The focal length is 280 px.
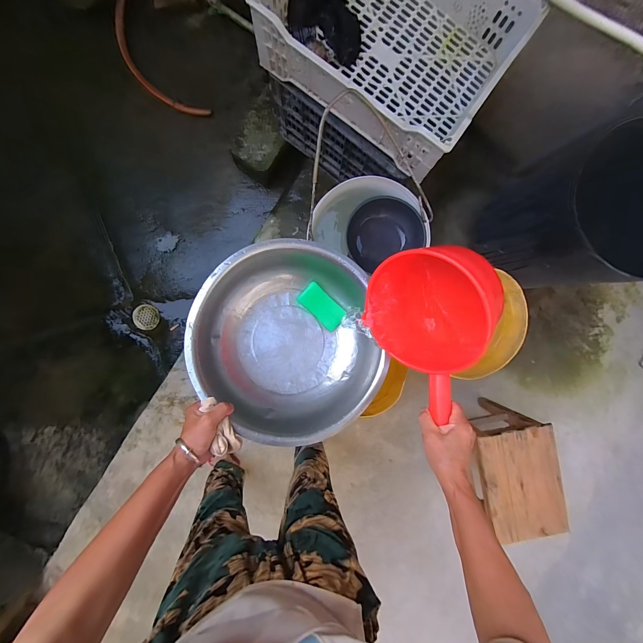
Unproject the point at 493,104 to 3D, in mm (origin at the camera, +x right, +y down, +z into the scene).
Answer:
(581, -731, 942)

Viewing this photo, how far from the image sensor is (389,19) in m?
0.715

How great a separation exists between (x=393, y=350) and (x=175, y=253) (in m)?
1.131

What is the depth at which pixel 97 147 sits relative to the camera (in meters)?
1.352

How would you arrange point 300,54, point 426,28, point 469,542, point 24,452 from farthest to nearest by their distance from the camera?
point 24,452, point 426,28, point 300,54, point 469,542

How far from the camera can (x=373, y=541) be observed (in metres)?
1.141

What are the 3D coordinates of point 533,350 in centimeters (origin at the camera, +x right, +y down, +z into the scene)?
(85.3, 11.5, 112.6)

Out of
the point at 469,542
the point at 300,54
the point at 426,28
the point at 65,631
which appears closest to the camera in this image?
the point at 65,631

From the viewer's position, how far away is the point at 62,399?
1252 millimetres

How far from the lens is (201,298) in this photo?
1.546 feet

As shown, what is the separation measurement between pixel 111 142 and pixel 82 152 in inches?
5.52

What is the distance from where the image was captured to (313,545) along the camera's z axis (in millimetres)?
477

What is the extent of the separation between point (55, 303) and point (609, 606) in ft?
8.681

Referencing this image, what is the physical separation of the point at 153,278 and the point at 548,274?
4.718ft

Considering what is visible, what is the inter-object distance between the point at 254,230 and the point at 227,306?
0.804 metres

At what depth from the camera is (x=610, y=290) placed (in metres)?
1.095

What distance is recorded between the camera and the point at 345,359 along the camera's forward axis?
0.608 m

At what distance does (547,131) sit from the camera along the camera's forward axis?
873mm

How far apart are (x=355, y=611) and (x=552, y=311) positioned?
1.192 m

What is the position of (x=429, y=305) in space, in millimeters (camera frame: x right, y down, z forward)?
(187, -28, 486)

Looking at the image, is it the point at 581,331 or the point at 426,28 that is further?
the point at 581,331

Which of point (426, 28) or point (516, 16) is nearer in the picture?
point (516, 16)

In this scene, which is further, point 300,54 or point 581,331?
point 581,331
